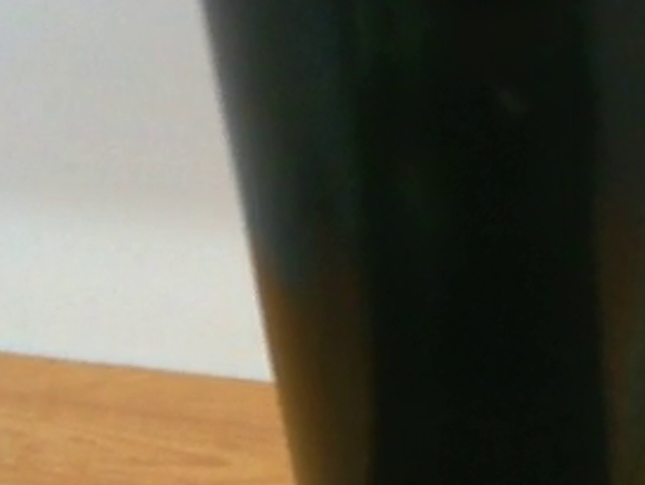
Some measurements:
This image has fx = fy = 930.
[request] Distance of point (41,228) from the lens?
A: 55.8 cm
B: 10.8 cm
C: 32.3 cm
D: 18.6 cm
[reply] A
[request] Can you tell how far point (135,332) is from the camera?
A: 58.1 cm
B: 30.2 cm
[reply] A
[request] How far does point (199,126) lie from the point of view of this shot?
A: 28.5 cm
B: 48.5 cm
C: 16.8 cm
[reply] B
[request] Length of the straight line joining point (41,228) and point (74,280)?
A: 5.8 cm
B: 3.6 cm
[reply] B
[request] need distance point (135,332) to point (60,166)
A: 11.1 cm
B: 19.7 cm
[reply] A
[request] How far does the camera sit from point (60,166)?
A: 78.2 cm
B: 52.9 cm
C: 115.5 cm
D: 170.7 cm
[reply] B
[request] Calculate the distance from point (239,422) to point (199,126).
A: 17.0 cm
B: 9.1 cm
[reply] A
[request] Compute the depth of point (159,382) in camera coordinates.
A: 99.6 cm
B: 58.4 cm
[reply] B
